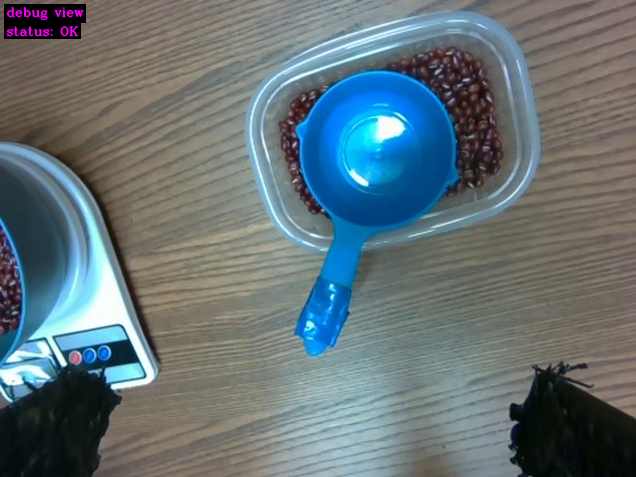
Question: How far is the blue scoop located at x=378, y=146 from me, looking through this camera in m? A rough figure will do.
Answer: about 0.26m

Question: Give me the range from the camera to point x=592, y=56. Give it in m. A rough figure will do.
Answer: about 0.28m

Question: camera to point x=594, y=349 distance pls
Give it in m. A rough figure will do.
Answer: about 0.33m

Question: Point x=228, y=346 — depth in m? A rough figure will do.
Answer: about 0.37m

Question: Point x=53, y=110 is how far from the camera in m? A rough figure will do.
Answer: about 0.34m

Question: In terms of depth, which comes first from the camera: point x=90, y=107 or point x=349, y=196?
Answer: point x=349, y=196

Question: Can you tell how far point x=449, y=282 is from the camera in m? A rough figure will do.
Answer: about 0.33m

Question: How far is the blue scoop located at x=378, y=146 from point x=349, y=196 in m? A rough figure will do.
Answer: about 0.04m

